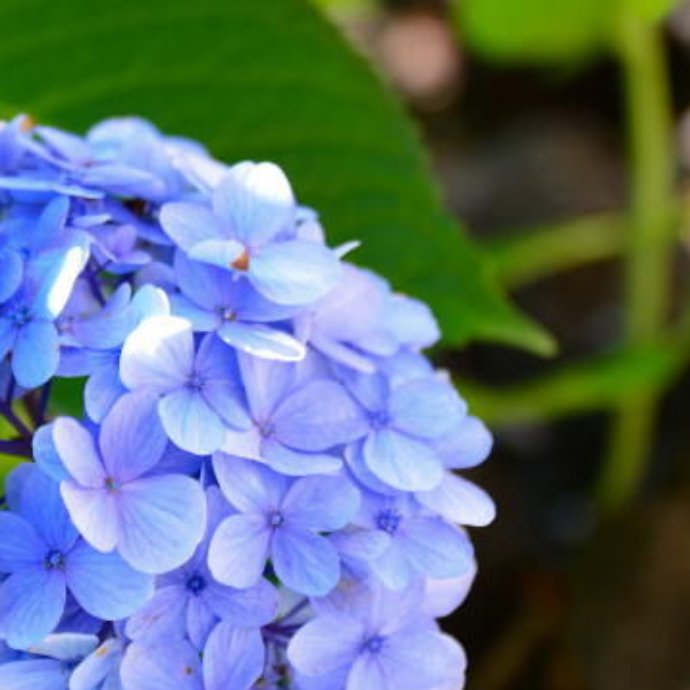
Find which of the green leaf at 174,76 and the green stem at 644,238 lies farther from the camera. The farther one is the green stem.
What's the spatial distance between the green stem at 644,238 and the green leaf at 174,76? Looks like 22.5 centimetres.
